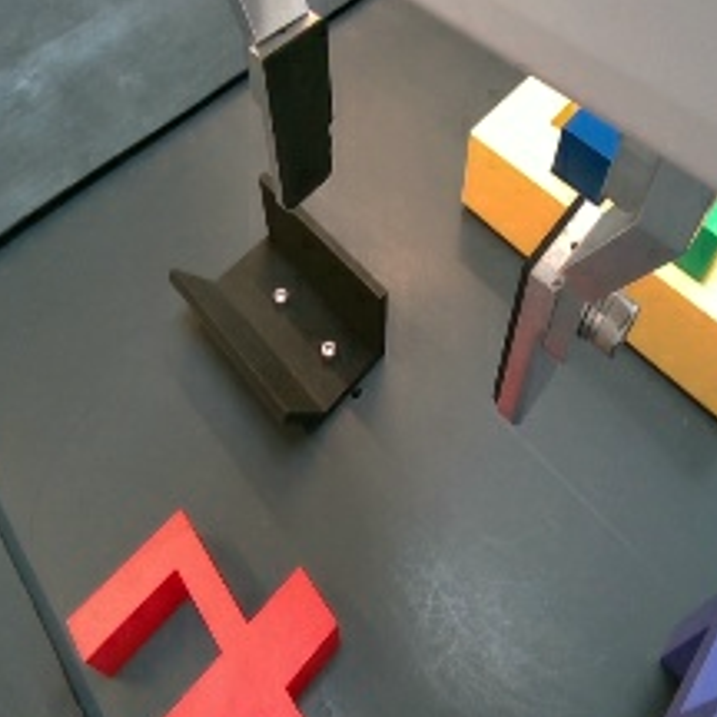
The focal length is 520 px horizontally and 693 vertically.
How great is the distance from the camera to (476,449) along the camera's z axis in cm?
32.5

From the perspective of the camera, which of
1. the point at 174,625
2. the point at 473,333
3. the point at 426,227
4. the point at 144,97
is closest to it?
the point at 174,625

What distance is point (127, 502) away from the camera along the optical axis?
12.46 inches

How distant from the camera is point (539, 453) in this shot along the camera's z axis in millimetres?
323

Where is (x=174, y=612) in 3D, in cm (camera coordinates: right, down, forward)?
(-10.2, 10.6, 28.6)

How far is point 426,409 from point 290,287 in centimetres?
12.2

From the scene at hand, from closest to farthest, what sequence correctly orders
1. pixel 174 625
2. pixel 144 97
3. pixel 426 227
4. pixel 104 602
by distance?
pixel 104 602
pixel 174 625
pixel 426 227
pixel 144 97

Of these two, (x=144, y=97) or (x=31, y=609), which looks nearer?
(x=31, y=609)

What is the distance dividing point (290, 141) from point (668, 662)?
0.270 metres

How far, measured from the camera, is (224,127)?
47.2 cm

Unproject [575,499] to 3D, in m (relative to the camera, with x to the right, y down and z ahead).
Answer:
(0.132, 0.064, 0.308)

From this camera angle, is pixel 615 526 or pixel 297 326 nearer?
pixel 615 526

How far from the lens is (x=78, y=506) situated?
31.6 cm

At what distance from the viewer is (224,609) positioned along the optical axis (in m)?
0.257

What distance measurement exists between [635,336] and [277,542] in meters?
0.257

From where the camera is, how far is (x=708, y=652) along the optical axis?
208 mm

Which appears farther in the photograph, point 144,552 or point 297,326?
point 297,326

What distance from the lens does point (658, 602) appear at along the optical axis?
28.0 cm

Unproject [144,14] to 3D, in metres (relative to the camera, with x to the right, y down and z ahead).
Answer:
(-0.224, -0.271, 0.554)

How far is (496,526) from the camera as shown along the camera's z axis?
303 mm

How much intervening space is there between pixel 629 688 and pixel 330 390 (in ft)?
0.697

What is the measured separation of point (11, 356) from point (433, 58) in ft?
1.355

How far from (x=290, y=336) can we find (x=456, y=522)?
0.147m
